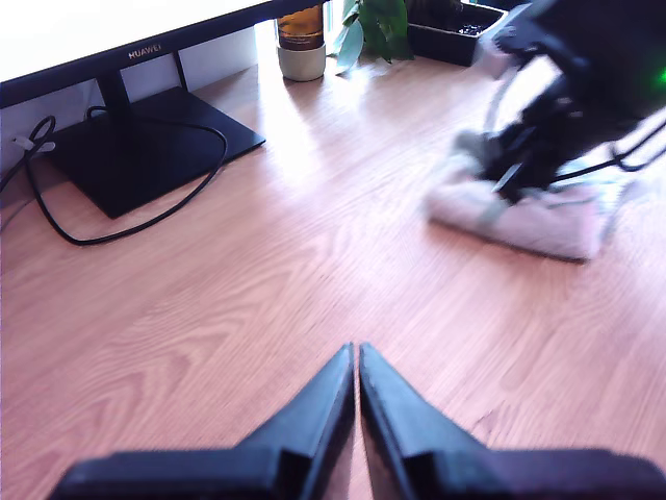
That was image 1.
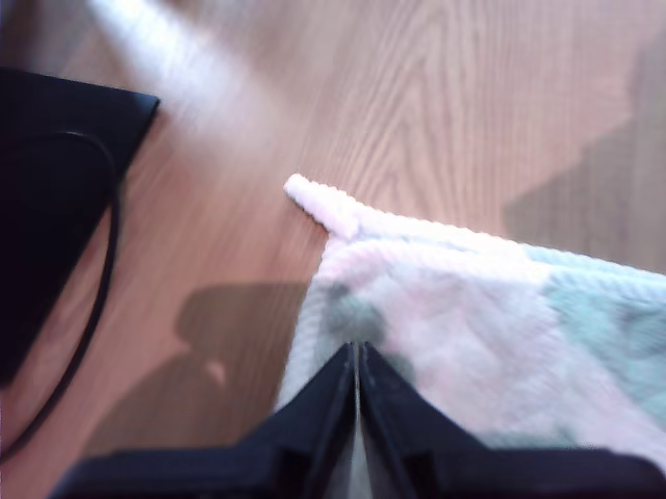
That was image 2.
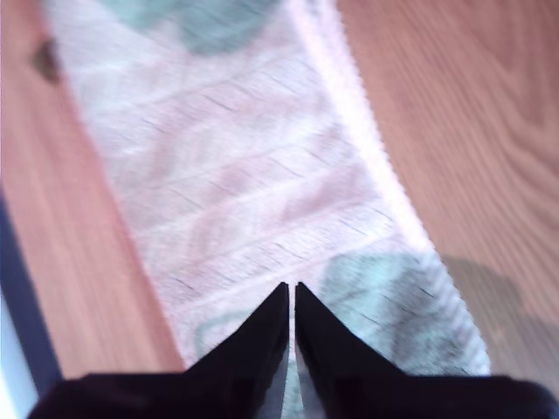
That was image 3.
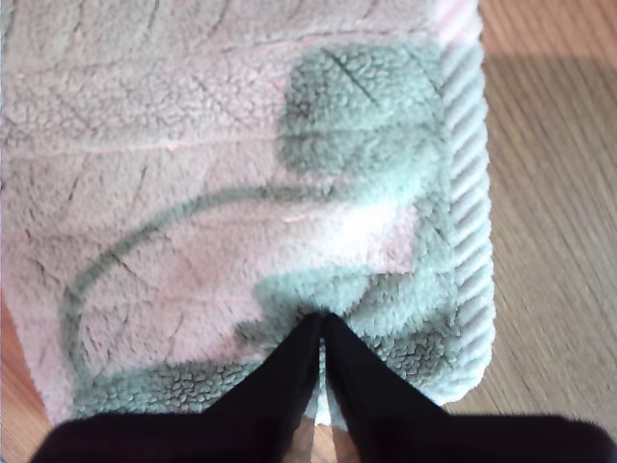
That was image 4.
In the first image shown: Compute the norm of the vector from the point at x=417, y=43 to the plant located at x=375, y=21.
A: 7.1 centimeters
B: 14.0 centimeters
A
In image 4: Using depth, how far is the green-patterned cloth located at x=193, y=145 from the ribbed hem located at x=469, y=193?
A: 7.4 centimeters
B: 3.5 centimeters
A
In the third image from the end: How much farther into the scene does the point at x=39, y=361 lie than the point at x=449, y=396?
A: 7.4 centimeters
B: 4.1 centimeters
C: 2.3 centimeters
B
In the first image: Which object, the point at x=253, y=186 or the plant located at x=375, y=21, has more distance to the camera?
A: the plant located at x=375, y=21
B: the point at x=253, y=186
A
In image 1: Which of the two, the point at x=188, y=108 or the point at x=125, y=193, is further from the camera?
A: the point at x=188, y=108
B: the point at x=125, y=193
A
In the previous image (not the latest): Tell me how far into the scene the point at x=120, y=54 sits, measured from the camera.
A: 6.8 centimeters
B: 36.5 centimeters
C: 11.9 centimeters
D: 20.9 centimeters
D
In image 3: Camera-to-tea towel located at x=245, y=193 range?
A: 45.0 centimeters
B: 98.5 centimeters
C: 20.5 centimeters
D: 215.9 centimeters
C
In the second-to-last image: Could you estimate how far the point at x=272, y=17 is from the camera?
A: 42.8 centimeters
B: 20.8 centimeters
B
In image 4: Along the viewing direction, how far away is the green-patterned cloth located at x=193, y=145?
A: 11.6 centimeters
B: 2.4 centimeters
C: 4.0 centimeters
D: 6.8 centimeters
A
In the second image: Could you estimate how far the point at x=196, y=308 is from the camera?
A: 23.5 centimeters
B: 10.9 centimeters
A
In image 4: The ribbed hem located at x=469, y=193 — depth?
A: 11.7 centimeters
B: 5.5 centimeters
A
